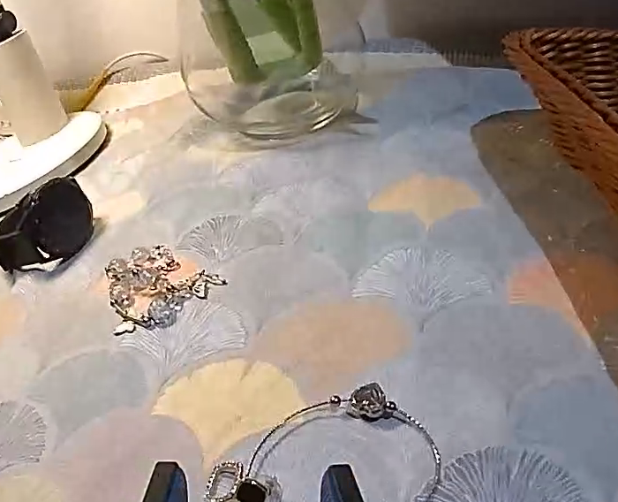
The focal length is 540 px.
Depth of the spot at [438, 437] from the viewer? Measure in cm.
The camera is 16 cm from the spot at [438, 437].
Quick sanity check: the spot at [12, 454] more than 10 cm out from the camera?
yes
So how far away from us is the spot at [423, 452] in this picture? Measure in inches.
I'd estimate 6 in.
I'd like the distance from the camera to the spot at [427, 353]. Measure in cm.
Looks like 19 cm.
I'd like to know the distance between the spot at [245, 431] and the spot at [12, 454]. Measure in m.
0.10 m
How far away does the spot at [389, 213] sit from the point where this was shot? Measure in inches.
Roughly 11 in from the viewpoint.
